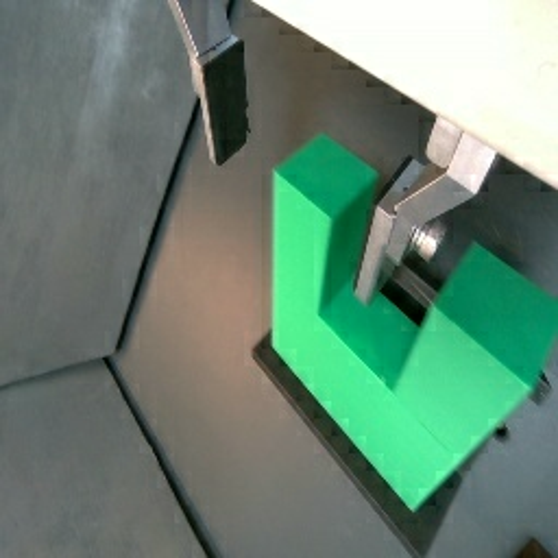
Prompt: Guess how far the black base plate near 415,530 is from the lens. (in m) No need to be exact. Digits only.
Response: 0.16

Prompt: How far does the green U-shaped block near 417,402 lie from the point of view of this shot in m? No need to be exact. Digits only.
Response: 0.13

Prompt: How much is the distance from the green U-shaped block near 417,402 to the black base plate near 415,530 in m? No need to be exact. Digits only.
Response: 0.07

